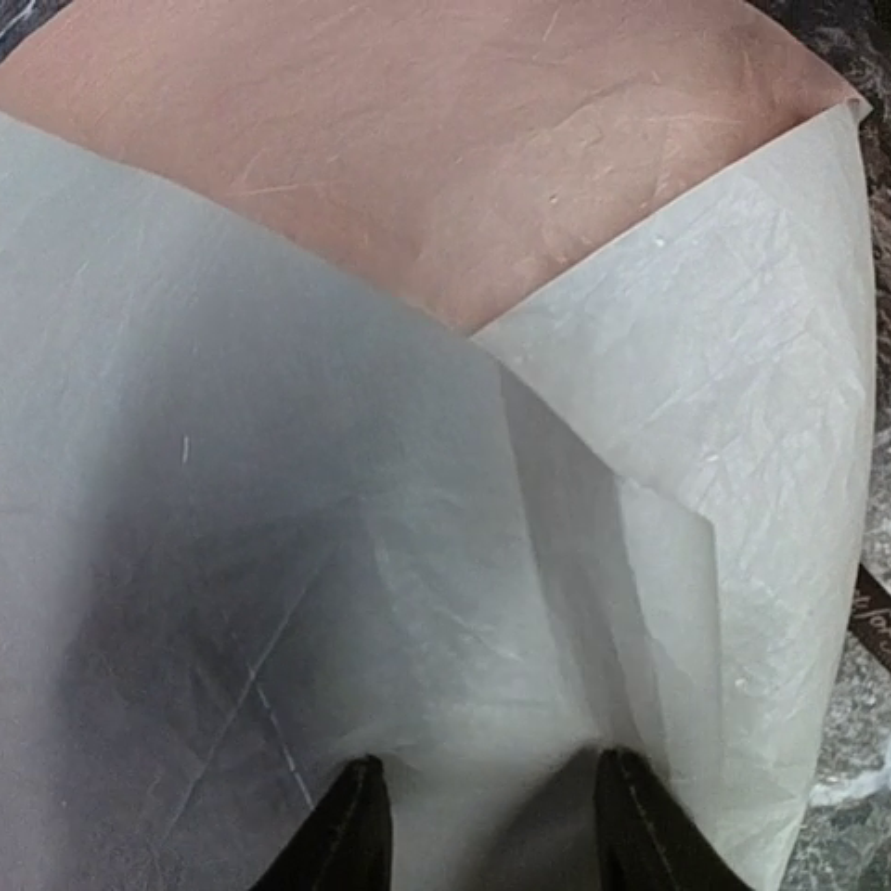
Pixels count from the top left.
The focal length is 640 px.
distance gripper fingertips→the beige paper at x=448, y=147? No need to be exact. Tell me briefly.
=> Something like 13 centimeters.
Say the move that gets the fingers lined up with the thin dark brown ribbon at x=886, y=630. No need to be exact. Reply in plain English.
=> Needs 7 centimeters to the right and 2 centimeters up to point at the thin dark brown ribbon at x=886, y=630.
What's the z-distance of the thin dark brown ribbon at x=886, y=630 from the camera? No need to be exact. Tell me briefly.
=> Somewhere near 10 centimeters.
